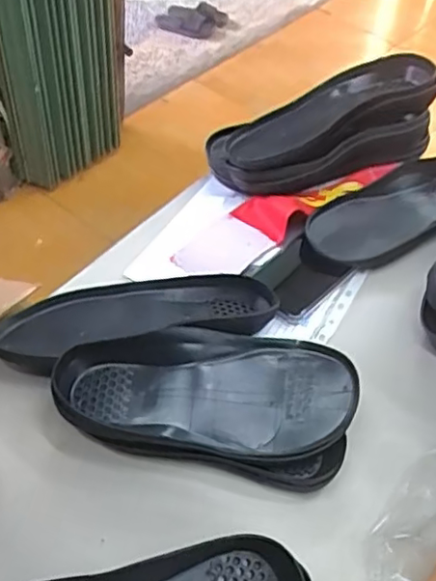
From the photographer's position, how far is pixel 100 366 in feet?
1.745

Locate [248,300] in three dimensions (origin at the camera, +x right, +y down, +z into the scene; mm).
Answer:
(31, 13, 639)

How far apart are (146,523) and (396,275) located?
0.381m

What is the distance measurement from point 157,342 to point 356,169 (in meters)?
0.354

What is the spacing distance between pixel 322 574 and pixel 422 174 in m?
0.475

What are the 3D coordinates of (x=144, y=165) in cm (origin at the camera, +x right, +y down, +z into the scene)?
(-21.0, -34.4, 181.9)

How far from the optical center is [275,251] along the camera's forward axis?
701 mm

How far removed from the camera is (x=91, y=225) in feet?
5.324

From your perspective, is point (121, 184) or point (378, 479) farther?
point (121, 184)

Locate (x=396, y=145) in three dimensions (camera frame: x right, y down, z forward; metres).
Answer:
(0.205, -0.162, 0.744)

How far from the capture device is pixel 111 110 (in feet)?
5.695

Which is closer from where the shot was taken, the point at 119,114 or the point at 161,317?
the point at 161,317

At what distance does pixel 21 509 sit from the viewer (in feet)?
1.593

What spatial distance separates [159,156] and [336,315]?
1299 mm

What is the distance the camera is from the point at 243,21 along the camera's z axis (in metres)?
2.153

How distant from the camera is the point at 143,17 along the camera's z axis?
211.8 cm

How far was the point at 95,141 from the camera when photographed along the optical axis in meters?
1.742

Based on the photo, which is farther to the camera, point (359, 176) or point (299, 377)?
point (359, 176)

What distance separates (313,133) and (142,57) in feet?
5.091

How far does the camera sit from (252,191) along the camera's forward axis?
2.374ft

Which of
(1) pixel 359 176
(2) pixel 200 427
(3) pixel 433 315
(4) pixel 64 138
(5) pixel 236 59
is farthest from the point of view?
(5) pixel 236 59

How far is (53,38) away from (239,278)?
43.51 inches

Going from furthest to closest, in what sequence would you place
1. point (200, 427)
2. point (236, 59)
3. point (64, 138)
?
point (236, 59), point (64, 138), point (200, 427)
